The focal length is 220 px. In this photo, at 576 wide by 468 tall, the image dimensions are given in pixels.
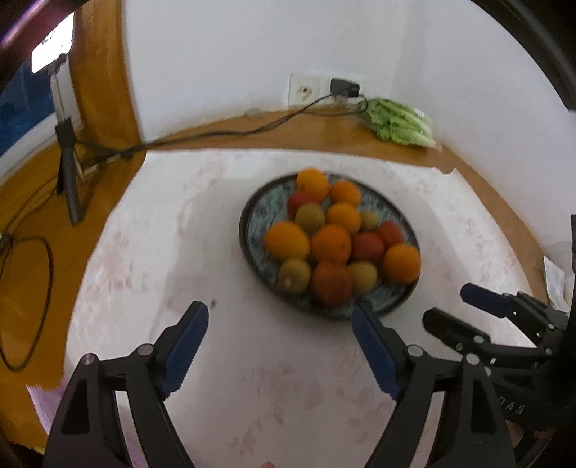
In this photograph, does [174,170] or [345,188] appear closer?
[345,188]

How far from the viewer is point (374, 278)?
6.24 inches

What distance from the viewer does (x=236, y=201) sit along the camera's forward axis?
23.5cm

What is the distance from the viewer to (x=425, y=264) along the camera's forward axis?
0.658 ft

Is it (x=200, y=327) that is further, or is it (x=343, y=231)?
(x=343, y=231)

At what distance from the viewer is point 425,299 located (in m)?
0.17

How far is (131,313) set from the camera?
0.15 m

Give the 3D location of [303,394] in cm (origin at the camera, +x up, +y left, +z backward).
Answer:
(-10.2, -1.7, -12.7)

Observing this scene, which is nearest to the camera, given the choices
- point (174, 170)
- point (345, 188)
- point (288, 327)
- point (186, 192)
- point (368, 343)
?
point (368, 343)

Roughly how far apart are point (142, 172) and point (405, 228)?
35.5cm

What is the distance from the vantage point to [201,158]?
0.29 metres

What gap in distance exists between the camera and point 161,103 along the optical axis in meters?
0.30

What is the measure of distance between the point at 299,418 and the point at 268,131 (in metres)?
0.41

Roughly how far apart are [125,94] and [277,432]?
47.5 centimetres

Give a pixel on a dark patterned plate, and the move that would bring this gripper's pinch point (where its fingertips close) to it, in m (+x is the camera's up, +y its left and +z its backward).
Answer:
(252, 212), offset (0.066, 0.024, -0.074)

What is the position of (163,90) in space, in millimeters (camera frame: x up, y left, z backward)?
(280, 206, -281)

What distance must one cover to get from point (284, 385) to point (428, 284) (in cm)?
16.9

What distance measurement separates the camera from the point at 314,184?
8.30 inches
